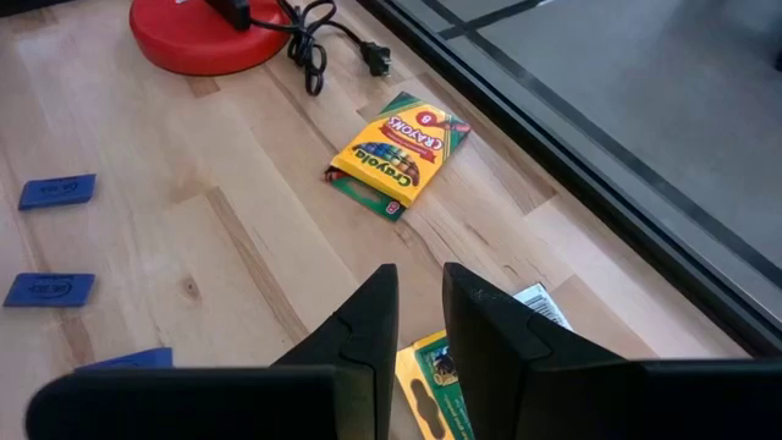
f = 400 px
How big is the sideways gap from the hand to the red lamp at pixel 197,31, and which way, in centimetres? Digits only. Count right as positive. -18.4
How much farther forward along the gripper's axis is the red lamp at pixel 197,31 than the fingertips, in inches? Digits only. 11.7
